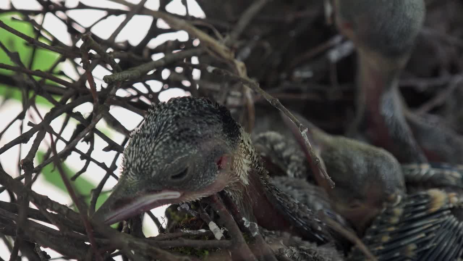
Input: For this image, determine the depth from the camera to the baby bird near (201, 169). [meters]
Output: 0.204 meters
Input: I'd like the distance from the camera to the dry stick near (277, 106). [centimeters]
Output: 21.3 centimeters
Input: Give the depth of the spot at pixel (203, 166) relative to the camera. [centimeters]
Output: 20.5 centimeters
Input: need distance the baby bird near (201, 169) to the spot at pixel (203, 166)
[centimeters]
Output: 0.1 centimeters
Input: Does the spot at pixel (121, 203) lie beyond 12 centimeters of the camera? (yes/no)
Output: Yes
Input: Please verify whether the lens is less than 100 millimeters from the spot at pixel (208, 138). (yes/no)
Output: No
